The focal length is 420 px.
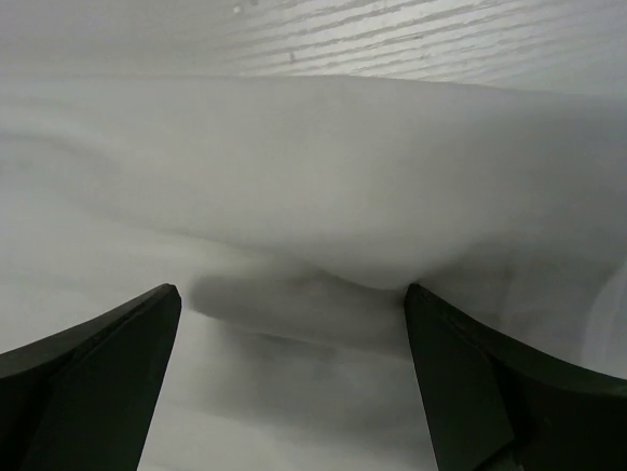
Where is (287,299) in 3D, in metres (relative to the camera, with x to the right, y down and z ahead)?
(-0.010, 0.025, 0.166)

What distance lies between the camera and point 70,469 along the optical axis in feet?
0.267

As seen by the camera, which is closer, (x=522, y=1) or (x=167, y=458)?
(x=522, y=1)

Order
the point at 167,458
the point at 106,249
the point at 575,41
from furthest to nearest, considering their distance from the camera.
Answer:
the point at 167,458
the point at 106,249
the point at 575,41

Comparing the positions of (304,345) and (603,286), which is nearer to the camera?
(603,286)

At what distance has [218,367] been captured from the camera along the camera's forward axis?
18.9 cm

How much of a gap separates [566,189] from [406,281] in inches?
2.21

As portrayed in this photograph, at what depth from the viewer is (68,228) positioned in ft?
0.640

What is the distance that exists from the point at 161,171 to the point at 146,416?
0.093 metres

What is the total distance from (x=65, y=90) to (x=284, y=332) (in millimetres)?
134

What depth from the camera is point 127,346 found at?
0.107 metres

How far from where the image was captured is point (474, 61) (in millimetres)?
122

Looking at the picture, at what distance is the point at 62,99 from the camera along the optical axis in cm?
17.5

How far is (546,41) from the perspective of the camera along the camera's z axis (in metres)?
0.115

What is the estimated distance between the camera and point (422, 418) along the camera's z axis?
0.530 ft

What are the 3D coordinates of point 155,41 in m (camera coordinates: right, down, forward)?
(-0.057, -0.070, 0.153)

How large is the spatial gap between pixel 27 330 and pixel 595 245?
26.8cm

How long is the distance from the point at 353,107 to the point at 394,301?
68mm

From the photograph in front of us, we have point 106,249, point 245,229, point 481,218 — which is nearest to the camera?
point 481,218

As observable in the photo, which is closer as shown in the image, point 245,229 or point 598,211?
point 598,211

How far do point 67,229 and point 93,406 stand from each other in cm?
13.2

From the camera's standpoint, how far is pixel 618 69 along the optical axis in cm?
11.2

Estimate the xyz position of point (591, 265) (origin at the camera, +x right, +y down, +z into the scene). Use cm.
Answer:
(8.4, 0.9, 12.7)
